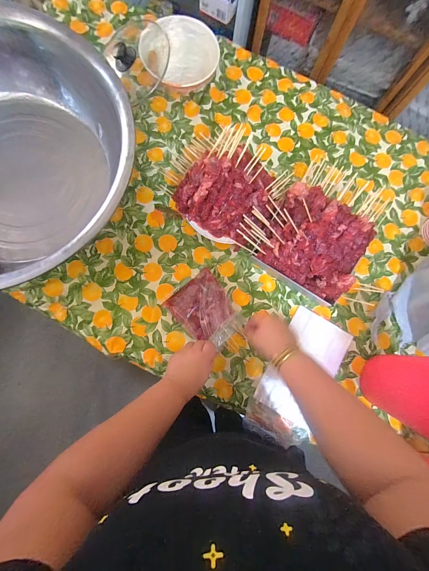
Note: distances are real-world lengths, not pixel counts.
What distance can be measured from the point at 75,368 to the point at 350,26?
1.840 meters

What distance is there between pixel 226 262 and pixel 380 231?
43.3 centimetres

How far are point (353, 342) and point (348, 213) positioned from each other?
318 mm

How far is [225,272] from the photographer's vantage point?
2.091 feet

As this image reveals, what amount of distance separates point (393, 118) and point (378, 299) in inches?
31.56

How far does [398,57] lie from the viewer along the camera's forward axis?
0.848 metres

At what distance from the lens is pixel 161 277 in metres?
0.624

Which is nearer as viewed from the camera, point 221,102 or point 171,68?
point 171,68

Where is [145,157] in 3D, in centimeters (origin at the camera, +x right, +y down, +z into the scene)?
(-18.4, -34.1, 66.6)

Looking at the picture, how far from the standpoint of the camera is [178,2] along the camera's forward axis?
114.6cm

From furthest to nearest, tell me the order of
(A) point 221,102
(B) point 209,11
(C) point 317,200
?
1. (B) point 209,11
2. (A) point 221,102
3. (C) point 317,200

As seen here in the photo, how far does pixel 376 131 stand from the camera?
2.348ft

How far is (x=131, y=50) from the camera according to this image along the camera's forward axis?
2.000 ft

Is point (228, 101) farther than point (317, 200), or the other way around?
point (228, 101)

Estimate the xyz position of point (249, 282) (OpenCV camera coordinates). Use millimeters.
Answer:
(89, -7, 639)

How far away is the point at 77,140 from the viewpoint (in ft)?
2.102

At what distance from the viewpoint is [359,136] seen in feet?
2.338

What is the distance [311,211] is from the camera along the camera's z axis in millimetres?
595

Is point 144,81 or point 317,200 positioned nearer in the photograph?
point 317,200

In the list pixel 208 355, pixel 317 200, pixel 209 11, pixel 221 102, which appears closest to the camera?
pixel 208 355

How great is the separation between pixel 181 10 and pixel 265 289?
140.6cm

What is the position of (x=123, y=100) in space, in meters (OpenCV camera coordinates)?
(-0.189, -0.388, 0.521)

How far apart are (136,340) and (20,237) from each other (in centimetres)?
38.4
